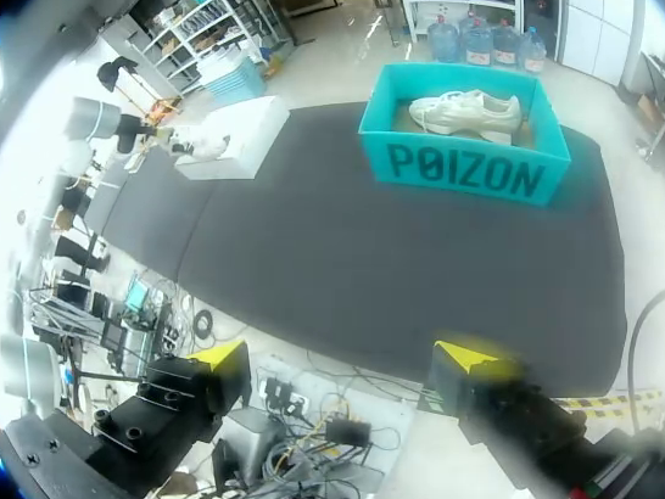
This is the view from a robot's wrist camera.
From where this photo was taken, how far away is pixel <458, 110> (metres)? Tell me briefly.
That's 0.475 meters.
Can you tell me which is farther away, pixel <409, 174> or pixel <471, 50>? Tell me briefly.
The farther one is pixel <471, 50>.
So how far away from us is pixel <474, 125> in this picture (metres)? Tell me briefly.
0.494 meters.
